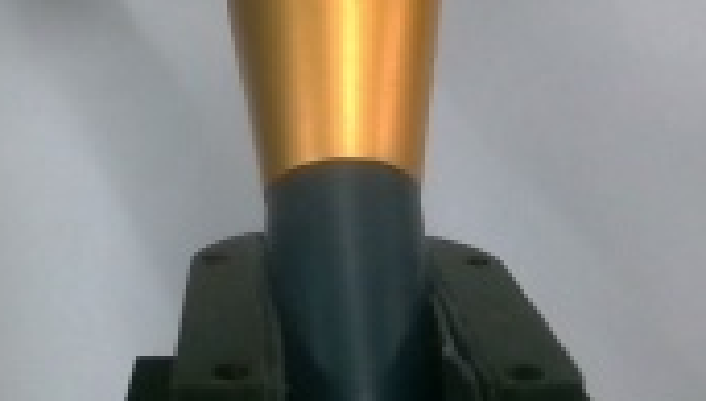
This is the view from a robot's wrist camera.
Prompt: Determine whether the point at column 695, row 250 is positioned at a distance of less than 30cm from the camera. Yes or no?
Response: yes

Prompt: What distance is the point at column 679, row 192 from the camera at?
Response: 20.8cm

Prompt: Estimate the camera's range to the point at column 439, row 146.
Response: 21.7cm

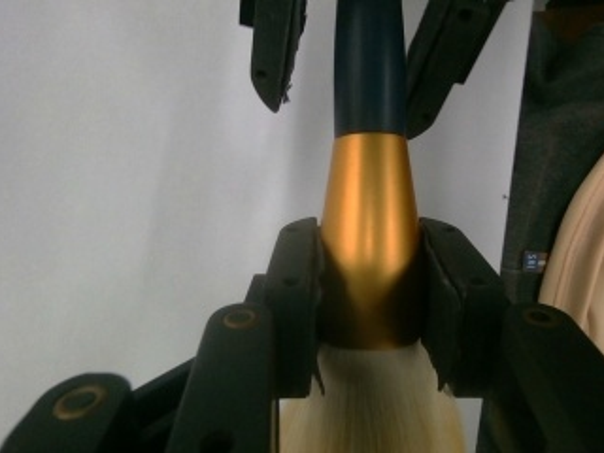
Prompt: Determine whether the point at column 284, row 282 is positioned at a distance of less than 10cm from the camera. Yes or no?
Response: yes

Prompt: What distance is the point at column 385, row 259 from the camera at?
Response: 7.5cm

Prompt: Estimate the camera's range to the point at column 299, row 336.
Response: 7.0cm

